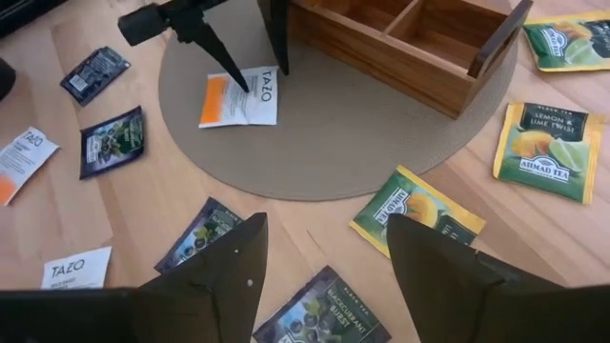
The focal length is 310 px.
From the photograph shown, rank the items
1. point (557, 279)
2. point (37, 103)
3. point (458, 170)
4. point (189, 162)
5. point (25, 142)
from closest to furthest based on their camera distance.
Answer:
1. point (557, 279)
2. point (458, 170)
3. point (189, 162)
4. point (25, 142)
5. point (37, 103)

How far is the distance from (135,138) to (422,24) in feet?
1.016

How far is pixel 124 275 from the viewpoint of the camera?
0.875 feet

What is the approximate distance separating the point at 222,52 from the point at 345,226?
0.609 feet

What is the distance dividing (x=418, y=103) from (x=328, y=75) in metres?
0.092

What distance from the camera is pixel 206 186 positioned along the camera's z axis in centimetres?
28.7

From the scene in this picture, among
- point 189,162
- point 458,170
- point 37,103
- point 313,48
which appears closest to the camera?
point 458,170

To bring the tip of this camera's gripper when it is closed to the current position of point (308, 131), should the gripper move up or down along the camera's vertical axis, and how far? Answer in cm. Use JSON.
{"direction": "up", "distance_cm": 5.8}

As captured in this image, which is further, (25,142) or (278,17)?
(25,142)

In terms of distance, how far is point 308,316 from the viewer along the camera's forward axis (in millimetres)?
223

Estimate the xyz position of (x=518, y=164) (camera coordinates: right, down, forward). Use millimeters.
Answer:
(166, -7, 237)

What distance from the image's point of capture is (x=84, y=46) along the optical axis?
0.415 metres

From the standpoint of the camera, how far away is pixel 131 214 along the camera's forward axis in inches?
11.44

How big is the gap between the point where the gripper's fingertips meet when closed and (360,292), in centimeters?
13.8

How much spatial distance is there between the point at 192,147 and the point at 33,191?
0.600 ft

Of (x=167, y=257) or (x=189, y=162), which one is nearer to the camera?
(x=167, y=257)

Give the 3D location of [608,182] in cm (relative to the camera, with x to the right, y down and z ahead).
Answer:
(22.2, 0.6, 22.3)

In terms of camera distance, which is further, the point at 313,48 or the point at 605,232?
the point at 313,48

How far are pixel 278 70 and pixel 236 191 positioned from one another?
0.456ft

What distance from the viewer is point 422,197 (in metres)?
0.241

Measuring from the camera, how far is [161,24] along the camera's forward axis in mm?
238

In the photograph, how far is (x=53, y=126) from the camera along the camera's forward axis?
36.1cm

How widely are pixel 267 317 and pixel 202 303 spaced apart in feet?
0.653

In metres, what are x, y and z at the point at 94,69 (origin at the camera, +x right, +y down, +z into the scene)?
(-0.261, -0.132, 0.385)

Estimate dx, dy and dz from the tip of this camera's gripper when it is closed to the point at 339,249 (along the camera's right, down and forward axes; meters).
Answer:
(0.018, 0.040, 0.132)

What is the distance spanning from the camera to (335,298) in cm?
22.5

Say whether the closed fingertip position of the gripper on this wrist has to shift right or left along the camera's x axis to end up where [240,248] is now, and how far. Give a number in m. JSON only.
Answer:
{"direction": "left", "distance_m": 0.026}
